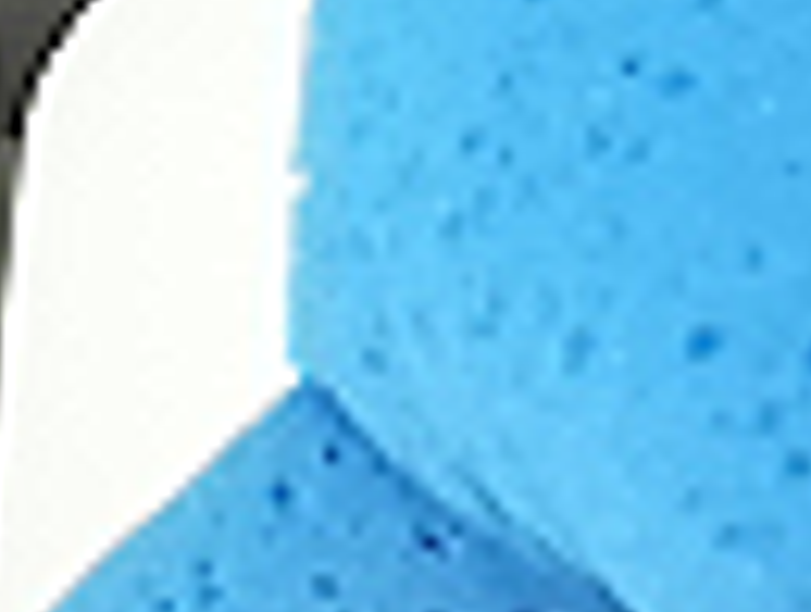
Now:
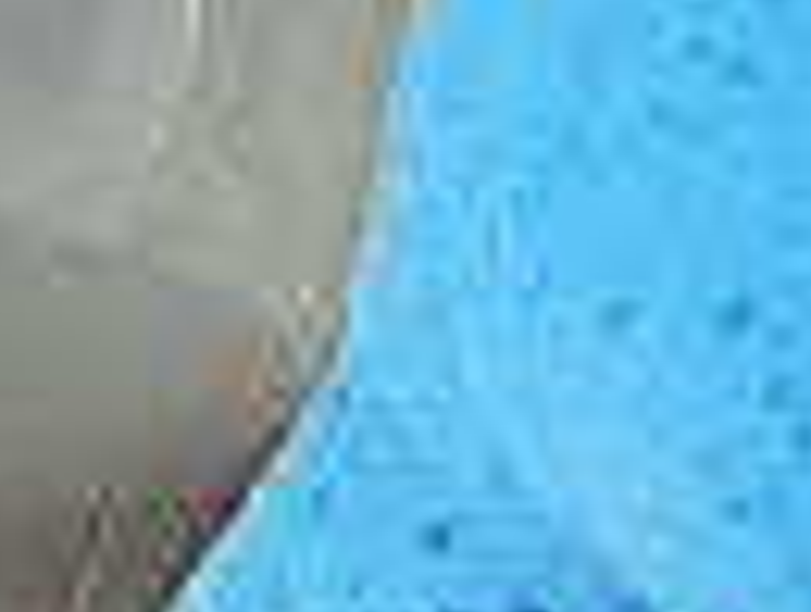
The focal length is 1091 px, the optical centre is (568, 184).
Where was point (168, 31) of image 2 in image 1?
out of view
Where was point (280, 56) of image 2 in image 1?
out of view
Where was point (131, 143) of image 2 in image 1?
out of view
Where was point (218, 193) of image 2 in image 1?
out of view
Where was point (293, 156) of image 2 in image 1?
out of view
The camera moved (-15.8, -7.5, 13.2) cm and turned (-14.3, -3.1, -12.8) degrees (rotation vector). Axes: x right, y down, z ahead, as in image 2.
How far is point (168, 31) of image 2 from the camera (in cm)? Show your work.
Same point in image 1: out of view, so can't triangulate
Estimated depth ≈ 29.7 cm
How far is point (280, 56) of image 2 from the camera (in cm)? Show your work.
Same point in image 1: out of view, so can't triangulate
Estimated depth ≈ 32.0 cm
